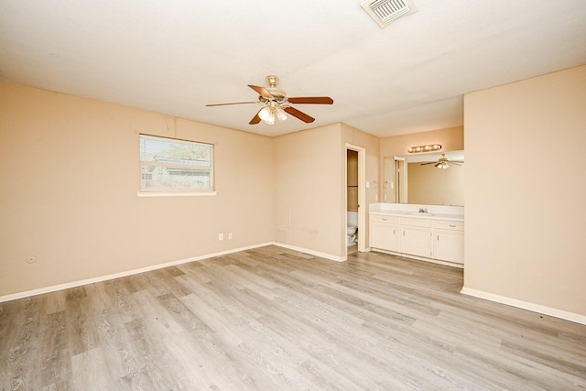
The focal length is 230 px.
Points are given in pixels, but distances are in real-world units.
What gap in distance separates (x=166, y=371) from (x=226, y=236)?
306 centimetres

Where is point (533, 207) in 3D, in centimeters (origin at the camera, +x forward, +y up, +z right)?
(250, -13, 259)

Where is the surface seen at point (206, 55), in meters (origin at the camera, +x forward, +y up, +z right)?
(2.12, 1.28, -0.79)

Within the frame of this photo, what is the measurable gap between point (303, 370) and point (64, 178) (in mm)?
3626

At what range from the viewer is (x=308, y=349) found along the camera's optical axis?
73.7 inches

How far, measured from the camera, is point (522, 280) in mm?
2564

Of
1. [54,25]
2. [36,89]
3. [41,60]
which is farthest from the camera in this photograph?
[36,89]

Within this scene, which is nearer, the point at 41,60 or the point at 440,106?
the point at 41,60

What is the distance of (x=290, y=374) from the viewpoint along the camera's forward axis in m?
1.61

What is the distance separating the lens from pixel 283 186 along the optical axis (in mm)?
5223

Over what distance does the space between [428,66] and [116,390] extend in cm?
361

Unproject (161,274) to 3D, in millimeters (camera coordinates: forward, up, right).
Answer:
(3510, -1190, -1986)

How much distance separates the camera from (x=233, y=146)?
4.71 metres

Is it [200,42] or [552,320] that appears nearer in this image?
[200,42]

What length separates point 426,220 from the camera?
4.11 meters

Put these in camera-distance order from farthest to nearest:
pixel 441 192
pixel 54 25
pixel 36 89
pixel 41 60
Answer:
pixel 441 192 > pixel 36 89 > pixel 41 60 > pixel 54 25

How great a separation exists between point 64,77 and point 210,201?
250 centimetres

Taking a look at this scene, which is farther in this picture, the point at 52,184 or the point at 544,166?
the point at 52,184

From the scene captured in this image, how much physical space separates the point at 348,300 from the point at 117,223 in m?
3.37

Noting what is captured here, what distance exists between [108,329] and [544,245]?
4.42 metres

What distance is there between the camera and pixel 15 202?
2715mm

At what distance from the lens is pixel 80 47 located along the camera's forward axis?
6.61 feet

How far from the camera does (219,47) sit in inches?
78.5
